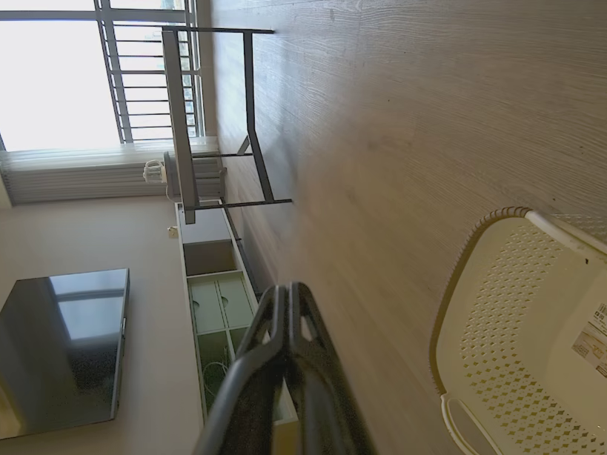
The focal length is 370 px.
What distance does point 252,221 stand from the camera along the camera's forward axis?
98.07 inches

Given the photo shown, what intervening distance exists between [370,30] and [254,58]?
1.218 m

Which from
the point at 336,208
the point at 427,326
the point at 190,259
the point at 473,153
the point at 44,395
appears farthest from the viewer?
the point at 190,259

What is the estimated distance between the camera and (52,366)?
1692mm

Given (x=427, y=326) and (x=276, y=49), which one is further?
(x=276, y=49)

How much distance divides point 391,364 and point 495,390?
45.6 cm

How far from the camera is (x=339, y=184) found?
3.735ft

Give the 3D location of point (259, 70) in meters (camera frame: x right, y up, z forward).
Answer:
(-0.224, 0.811, 1.885)

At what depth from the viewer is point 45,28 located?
2.858 meters

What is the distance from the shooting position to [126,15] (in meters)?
3.019

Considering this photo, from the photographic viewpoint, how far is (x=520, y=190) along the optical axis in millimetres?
542

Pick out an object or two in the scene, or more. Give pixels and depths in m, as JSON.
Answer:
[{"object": "dark-legged table", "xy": [178, 117], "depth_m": 1.346}, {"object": "low cabinet", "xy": [210, 301], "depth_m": 1.832}, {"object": "basket", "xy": [559, 354], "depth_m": 0.481}, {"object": "television", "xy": [41, 354], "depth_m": 1.747}]

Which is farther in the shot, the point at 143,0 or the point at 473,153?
the point at 143,0

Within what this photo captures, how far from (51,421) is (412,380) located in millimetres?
1528

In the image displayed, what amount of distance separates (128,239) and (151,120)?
4.252 ft

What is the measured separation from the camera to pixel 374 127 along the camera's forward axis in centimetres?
91.0

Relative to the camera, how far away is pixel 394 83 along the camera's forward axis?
814 mm

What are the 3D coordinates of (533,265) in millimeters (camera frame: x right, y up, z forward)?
(263, -44, 426)
